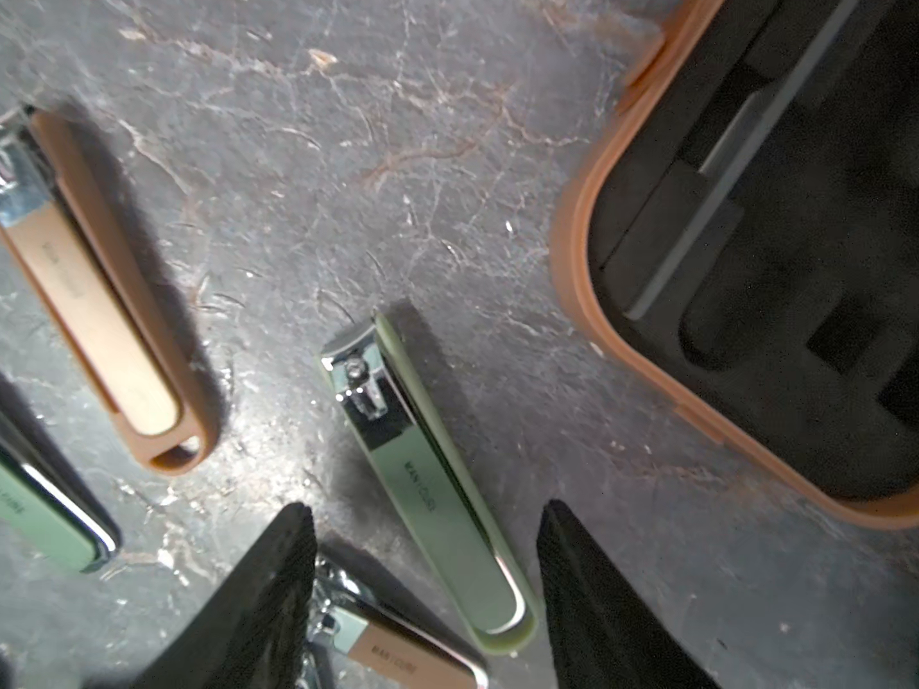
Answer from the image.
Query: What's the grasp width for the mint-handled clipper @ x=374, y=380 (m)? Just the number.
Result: 0.020
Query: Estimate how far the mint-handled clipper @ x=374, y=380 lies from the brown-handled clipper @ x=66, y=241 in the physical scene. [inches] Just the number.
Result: 3.0
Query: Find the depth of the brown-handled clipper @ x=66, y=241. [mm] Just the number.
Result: 98
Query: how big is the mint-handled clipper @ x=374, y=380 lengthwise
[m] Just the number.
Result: 0.092
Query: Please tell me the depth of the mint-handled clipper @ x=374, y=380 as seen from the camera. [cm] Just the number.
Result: 10.4
